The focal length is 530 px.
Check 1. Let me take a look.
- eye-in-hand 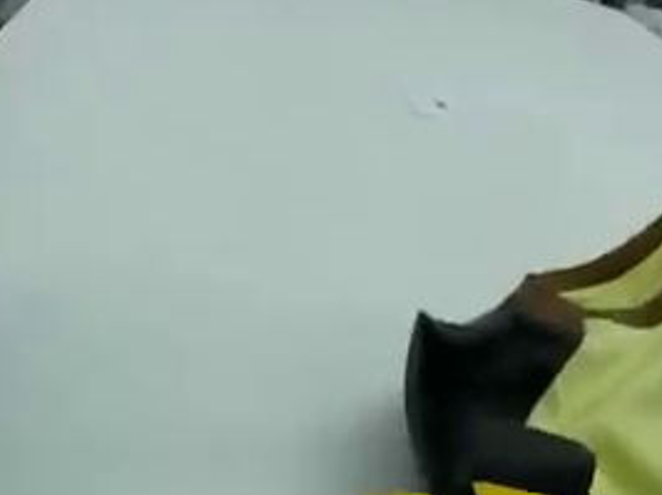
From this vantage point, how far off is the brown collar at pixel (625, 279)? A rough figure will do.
29 cm
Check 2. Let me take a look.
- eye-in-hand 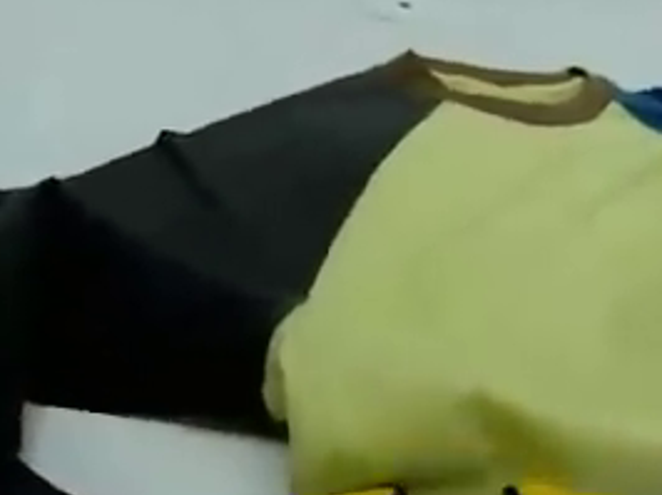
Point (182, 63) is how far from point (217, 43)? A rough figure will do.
3 cm
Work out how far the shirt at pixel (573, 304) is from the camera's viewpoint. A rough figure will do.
17 cm
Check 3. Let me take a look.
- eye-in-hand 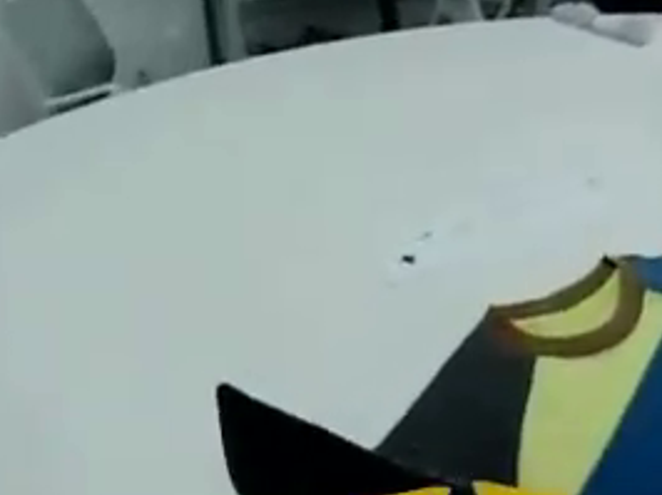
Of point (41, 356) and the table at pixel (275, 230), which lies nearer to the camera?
Point (41, 356)
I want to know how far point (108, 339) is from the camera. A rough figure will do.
38 cm
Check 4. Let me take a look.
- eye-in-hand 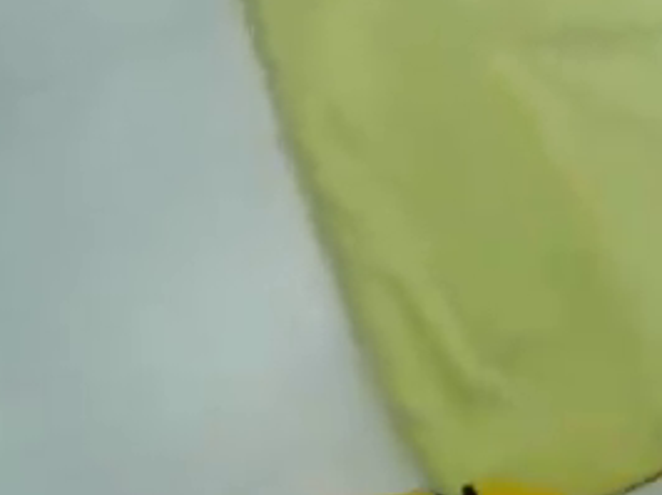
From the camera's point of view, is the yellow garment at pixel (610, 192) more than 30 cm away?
No
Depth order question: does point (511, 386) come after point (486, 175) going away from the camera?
No
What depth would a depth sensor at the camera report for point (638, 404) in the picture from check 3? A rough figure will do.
27 cm
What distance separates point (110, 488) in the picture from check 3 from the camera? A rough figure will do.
28 cm
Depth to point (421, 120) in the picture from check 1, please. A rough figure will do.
44 cm
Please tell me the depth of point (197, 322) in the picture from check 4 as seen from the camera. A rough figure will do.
14 cm
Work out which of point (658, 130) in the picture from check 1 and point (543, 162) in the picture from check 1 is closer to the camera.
Point (543, 162) in the picture from check 1
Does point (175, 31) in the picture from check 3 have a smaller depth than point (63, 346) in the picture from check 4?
No
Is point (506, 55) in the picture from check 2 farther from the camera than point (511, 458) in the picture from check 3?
Yes
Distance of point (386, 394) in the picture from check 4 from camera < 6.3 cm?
No
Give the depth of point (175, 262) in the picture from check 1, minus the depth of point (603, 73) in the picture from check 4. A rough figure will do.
14 cm
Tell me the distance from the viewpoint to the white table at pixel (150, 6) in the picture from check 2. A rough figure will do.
32 cm
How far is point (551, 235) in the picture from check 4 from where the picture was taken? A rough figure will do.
14 cm
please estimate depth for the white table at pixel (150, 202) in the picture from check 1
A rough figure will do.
33 cm
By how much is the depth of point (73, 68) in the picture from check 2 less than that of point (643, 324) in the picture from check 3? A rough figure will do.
7 cm
